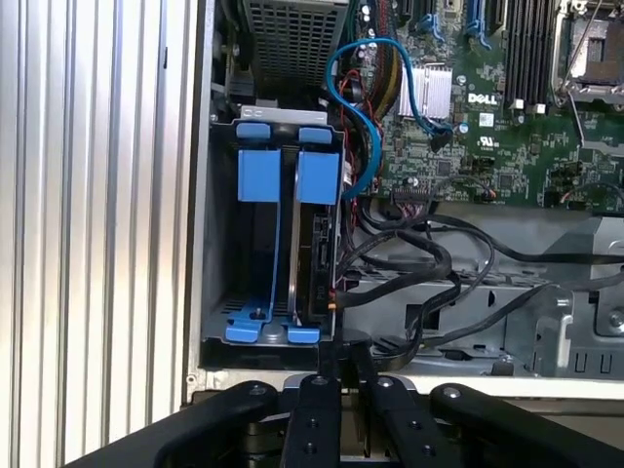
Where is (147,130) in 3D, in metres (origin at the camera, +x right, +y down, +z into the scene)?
(-0.143, -0.095, 0.335)

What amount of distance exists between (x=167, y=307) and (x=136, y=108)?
176 mm

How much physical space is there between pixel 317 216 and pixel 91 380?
27.5 centimetres

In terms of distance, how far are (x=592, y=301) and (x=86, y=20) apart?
46.0 cm

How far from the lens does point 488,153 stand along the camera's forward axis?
0.346 meters

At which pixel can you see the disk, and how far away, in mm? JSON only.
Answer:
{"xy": [319, 255], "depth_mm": 207}

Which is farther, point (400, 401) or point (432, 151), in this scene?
point (432, 151)

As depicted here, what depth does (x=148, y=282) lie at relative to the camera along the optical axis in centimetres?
34.0

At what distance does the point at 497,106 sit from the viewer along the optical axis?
1.125 feet

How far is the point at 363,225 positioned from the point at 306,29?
0.175 metres

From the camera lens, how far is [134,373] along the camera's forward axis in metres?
0.341

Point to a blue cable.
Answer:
(370, 133)

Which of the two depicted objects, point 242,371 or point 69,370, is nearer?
point 242,371

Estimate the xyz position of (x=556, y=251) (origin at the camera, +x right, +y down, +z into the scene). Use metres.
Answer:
(0.196, 0.009, 0.307)

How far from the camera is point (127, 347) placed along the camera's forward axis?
340mm

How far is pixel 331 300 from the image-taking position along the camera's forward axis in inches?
7.95

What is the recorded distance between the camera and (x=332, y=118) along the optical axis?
0.657 feet

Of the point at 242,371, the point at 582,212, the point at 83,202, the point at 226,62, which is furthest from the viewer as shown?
the point at 582,212

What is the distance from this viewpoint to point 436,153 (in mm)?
341
